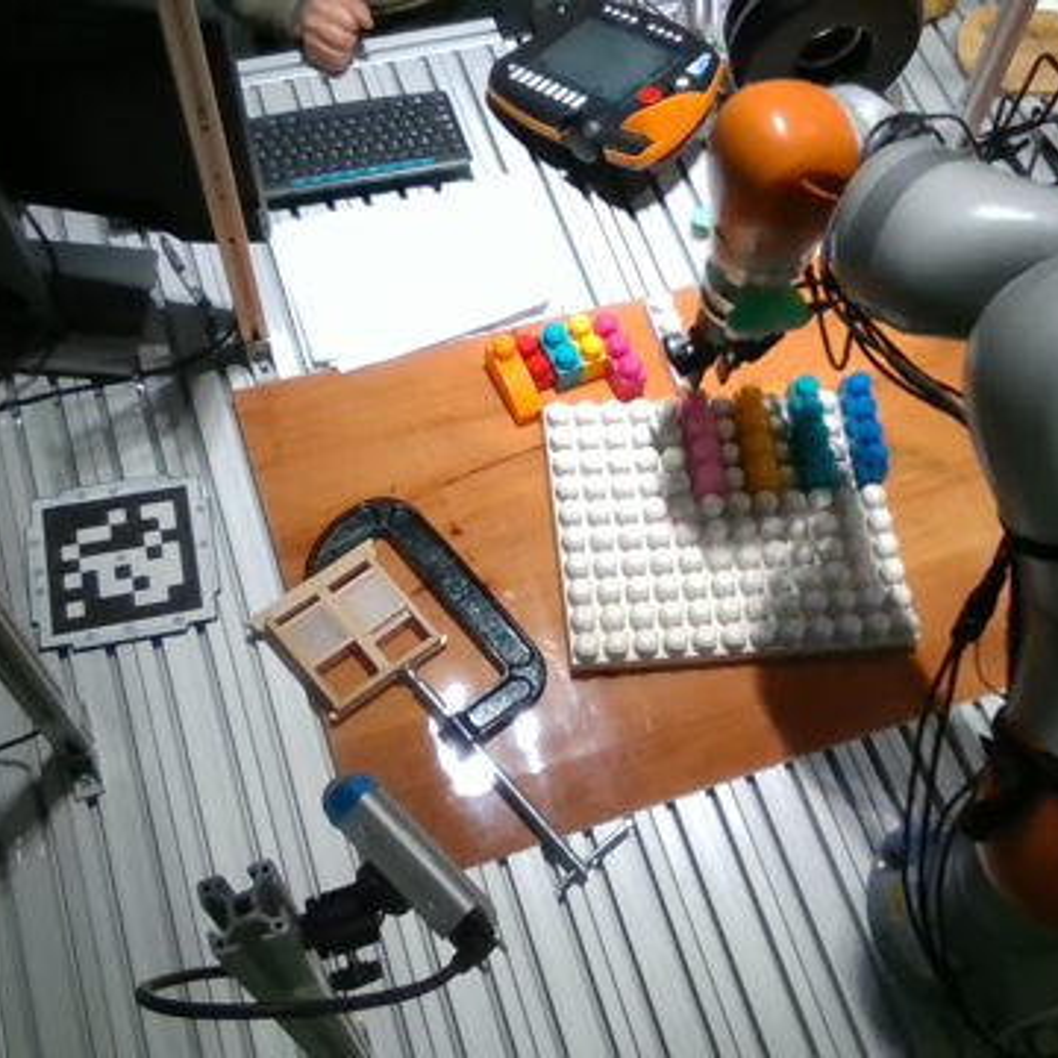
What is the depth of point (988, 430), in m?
0.829
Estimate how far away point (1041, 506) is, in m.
0.838
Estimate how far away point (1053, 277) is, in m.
0.823
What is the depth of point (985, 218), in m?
0.918
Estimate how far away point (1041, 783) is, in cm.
93.6
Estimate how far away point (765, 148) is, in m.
1.068
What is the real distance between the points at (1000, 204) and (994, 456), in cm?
19.8
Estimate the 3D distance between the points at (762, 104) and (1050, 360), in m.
0.399
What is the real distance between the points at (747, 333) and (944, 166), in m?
0.395
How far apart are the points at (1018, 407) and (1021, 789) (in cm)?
30.1
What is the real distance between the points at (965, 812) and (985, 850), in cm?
3.6
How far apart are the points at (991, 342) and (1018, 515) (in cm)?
12.0
